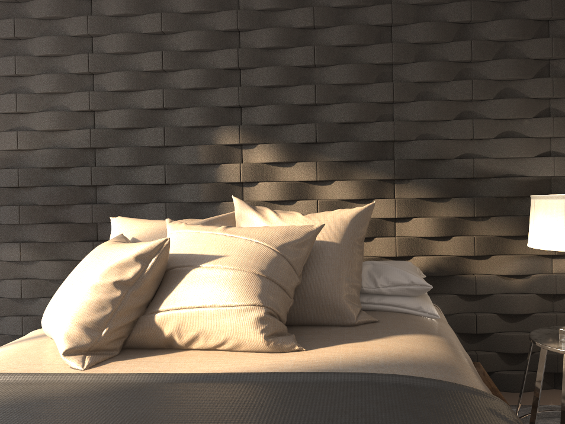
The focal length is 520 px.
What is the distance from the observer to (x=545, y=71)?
2526mm

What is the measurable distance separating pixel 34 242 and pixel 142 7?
1.38 m

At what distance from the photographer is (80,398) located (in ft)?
4.37

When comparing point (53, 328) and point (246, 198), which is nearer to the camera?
point (53, 328)

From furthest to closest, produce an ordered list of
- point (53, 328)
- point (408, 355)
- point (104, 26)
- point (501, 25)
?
1. point (104, 26)
2. point (501, 25)
3. point (53, 328)
4. point (408, 355)

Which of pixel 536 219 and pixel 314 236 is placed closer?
pixel 314 236

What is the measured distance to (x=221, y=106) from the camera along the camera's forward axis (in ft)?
9.10

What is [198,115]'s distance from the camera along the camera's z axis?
277cm

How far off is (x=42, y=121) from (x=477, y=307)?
249 centimetres

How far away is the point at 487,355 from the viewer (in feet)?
8.48

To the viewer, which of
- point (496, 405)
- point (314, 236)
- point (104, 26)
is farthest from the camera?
point (104, 26)

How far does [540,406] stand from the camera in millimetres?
2614

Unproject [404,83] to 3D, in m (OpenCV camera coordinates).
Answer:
(0.62, -0.66, 2.61)

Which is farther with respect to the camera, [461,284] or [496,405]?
[461,284]

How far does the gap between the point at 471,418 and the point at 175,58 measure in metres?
2.30

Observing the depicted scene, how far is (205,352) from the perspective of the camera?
5.68 ft

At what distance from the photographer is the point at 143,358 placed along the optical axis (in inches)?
66.8

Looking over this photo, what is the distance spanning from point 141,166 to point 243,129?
0.59 metres

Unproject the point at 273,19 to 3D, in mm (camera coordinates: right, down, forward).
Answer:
(-46, -1010, 2729)

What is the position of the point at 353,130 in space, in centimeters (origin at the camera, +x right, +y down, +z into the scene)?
(37, -42, 268)

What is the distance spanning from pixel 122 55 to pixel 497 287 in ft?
7.58

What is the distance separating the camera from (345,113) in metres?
2.65

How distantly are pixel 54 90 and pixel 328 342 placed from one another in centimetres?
207
